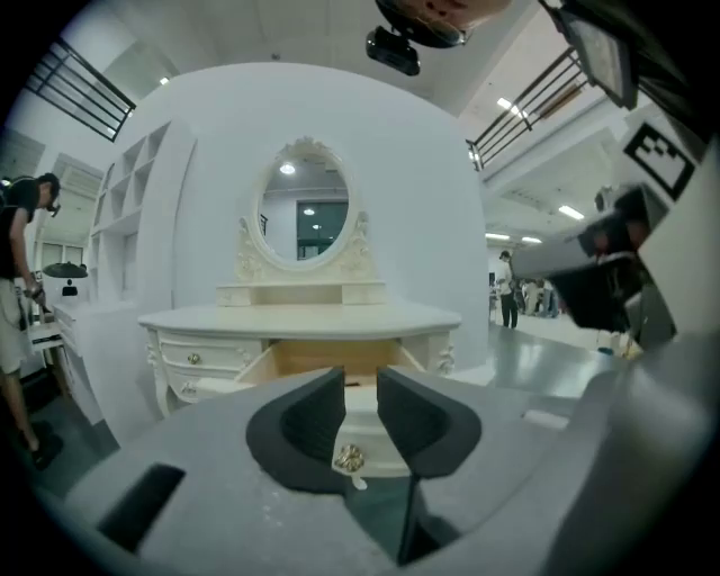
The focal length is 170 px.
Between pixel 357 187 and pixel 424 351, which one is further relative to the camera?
pixel 357 187

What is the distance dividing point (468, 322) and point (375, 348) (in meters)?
0.703

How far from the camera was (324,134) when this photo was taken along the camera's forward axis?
760mm

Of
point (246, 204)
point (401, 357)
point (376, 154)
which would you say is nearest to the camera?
point (401, 357)

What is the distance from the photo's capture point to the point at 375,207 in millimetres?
800

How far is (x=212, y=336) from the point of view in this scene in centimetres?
34.1

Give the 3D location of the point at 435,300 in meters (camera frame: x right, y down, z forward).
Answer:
(0.387, 0.074, 0.833)

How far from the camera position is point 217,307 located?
58.0 cm

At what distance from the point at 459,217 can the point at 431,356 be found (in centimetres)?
82.4

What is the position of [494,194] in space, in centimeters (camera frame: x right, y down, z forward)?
(255.2, -177.4, 251.7)

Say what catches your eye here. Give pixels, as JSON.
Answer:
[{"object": "knob", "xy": [348, 458]}, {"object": "oval mirror", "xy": [303, 217]}, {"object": "person", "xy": [17, 293]}]

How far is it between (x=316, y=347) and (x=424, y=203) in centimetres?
86.0

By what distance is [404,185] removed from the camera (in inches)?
32.00

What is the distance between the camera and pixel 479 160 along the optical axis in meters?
2.617

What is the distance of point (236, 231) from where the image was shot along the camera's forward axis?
2.384 feet

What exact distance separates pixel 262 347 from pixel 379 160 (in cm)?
100.0

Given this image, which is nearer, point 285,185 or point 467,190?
point 285,185

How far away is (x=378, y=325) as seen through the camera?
1.162 ft
